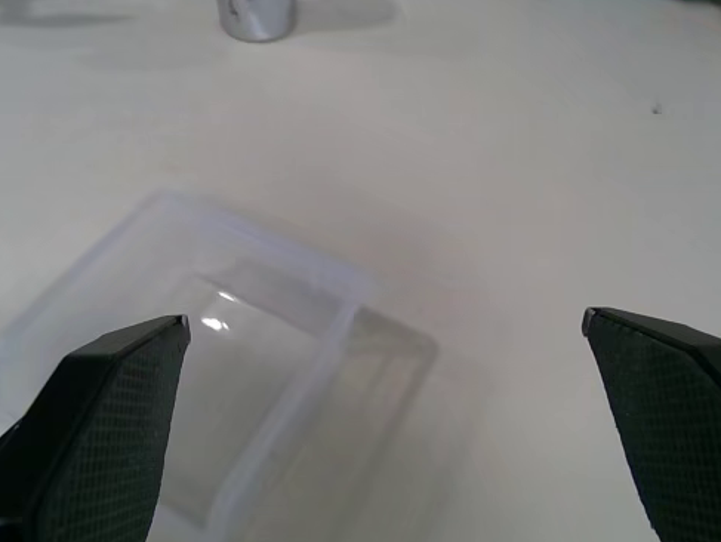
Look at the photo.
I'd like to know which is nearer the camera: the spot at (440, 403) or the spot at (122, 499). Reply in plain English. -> The nearer to the camera, of the spot at (440, 403) and the spot at (122, 499), is the spot at (122, 499).
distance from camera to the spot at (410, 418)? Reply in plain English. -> The range from the camera to the spot at (410, 418) is 9.2 inches.
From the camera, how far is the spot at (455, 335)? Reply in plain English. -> The spot at (455, 335) has a depth from the camera of 10.1 inches.
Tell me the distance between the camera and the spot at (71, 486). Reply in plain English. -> From the lens, the spot at (71, 486) is about 2.4 inches away.
